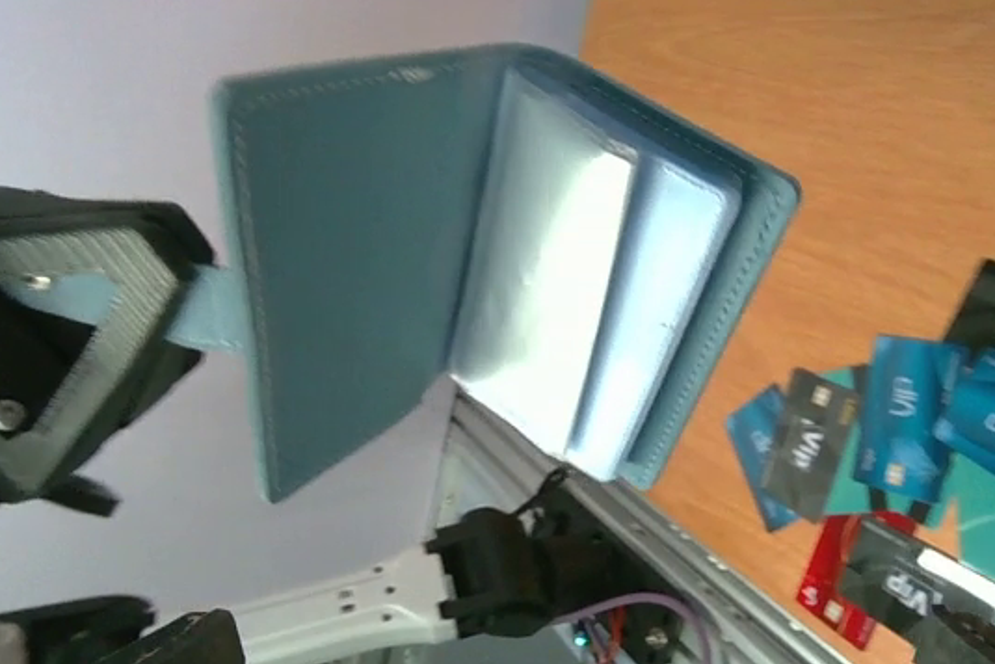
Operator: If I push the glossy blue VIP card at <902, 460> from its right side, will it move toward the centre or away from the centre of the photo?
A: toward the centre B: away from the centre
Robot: A: toward the centre
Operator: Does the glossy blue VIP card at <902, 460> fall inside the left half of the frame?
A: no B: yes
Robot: A: no
